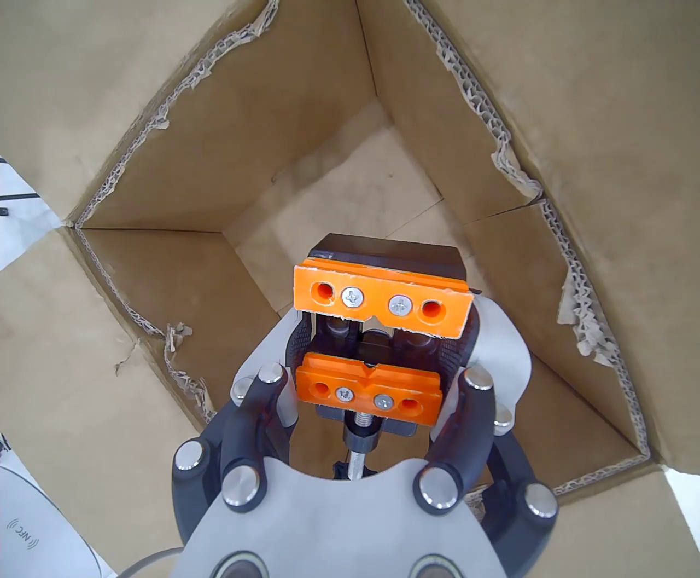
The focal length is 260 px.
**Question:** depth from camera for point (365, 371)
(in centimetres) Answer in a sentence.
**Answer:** The depth is 9.8 centimetres.

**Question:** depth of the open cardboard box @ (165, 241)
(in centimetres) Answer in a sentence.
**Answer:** The open cardboard box @ (165, 241) sits about 23.4 centimetres away.

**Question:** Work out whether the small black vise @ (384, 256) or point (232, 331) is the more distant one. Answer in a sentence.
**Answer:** Point (232, 331) is further.

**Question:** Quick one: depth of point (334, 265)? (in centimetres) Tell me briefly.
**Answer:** Depth: 8.8 centimetres.

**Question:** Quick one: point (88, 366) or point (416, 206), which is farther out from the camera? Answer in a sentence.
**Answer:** It would be point (416, 206).

